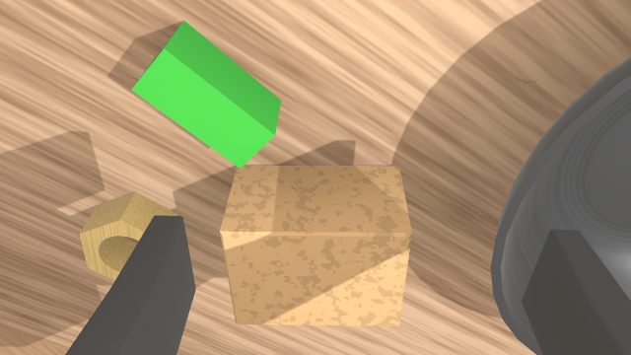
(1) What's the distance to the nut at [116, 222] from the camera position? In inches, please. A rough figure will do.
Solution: Looks like 7 inches.
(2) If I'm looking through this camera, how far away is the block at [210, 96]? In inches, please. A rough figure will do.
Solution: I'd estimate 6 inches.
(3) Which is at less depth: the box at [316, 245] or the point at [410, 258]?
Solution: The box at [316, 245] sits closer.
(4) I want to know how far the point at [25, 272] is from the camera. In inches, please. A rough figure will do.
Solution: Looks like 9 inches.
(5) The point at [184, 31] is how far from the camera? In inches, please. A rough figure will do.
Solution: 6 inches, roughly.
